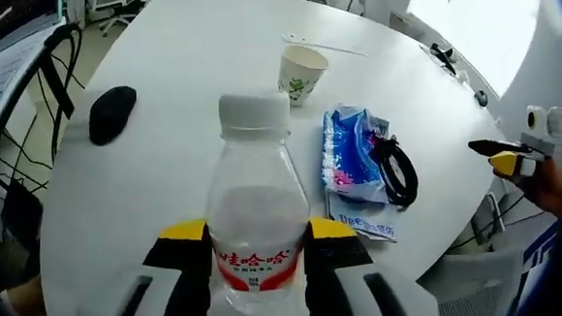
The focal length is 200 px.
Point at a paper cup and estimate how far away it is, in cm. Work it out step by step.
Location: (301, 74)
Edges: (280, 62), (314, 85)
Apparent size = sqrt((314 - 280)^2 + (85 - 62)^2) = 41 px
Real size: about 6.0 cm
Distance = focal length * real size / apparent size = 200 * 6.0 / 41 = 29.3 cm
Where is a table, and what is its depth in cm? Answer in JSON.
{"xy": [184, 45], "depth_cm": 40.8}
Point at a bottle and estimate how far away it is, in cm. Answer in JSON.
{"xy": [254, 219], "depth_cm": 7.7}
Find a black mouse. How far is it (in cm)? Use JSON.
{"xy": [111, 113], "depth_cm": 23.0}
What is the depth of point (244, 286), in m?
0.09
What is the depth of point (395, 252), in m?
0.19
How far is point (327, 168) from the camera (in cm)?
23.4
